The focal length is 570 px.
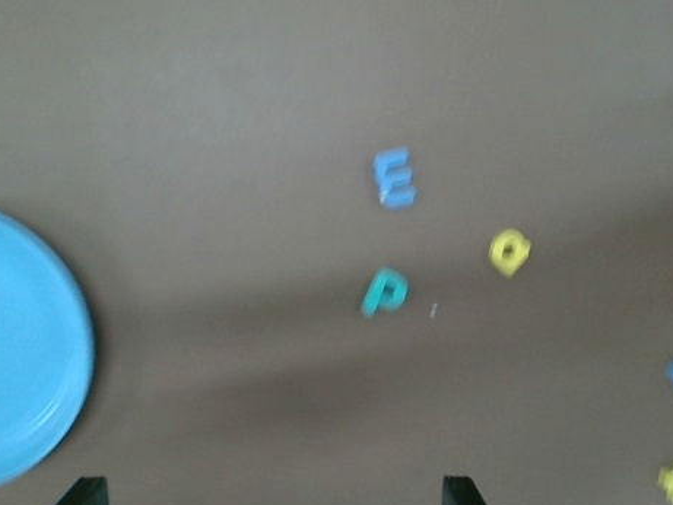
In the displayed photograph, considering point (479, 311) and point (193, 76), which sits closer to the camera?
point (193, 76)

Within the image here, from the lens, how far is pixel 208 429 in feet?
1.349

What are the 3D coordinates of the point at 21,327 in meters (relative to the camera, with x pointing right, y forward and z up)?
(-0.219, 0.380, -0.052)

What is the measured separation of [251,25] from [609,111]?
0.264 meters

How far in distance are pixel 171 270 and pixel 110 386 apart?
96 millimetres

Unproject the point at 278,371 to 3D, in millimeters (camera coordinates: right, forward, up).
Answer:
(-43, 413, -88)

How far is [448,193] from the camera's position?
0.415m

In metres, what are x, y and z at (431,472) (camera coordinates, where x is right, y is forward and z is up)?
(0.074, 0.439, -0.172)

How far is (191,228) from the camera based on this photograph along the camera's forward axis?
0.393 m

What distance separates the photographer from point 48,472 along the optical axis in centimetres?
39.9

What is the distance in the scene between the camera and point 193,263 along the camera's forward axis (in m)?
0.396

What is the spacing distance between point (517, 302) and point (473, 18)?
207 millimetres

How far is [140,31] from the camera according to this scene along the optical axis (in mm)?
375

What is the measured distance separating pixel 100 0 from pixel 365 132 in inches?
7.72

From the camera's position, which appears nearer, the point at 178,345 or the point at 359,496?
the point at 178,345

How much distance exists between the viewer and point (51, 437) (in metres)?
0.374

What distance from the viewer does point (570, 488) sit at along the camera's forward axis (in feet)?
1.496

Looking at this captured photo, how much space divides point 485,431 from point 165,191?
0.301 metres

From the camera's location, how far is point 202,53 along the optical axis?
1.251 feet

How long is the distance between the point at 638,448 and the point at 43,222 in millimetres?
488
